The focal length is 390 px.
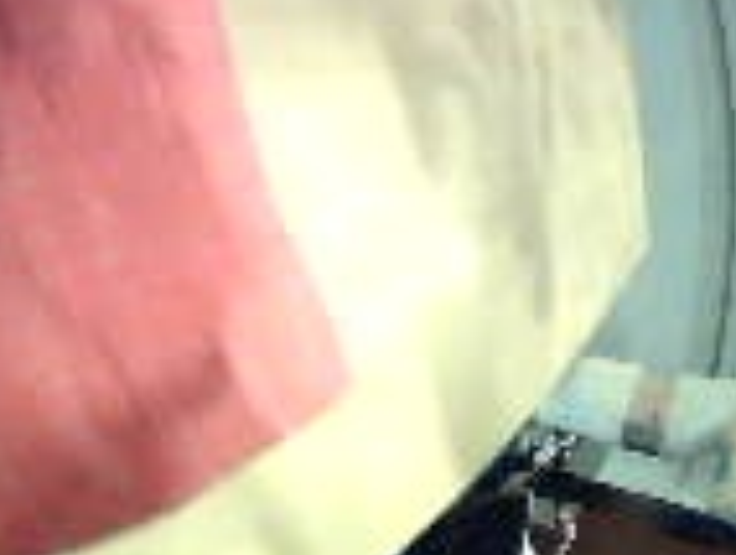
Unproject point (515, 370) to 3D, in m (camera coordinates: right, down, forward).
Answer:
(0.127, 0.085, 0.333)

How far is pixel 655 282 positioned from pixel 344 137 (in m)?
1.22

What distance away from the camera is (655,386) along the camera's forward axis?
0.35m

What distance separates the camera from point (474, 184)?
0.846 ft

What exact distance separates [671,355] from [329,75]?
1.40 m

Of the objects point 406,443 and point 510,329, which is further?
point 510,329

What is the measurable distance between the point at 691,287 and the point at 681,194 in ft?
0.94

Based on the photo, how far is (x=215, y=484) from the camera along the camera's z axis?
0.17m

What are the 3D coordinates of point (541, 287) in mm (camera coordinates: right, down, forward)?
(157, 13, 343)

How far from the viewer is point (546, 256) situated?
342 mm

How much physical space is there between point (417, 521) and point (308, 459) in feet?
0.44

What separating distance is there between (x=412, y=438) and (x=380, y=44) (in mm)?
244

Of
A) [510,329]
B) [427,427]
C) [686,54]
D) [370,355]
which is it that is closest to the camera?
[370,355]

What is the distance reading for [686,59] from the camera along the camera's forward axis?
692 mm

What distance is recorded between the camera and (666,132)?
0.82m

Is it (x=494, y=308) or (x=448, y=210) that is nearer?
(x=448, y=210)

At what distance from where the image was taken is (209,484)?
0.554 feet

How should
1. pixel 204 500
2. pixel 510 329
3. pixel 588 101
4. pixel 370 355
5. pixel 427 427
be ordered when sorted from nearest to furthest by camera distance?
pixel 204 500 < pixel 370 355 < pixel 427 427 < pixel 510 329 < pixel 588 101

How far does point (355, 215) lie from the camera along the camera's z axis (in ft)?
0.65

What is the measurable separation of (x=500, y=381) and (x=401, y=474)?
4.54 inches

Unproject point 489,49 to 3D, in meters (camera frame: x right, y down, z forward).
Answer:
(0.092, -0.166, 0.250)

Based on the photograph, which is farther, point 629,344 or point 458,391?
point 629,344

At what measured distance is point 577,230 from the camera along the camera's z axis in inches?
15.19
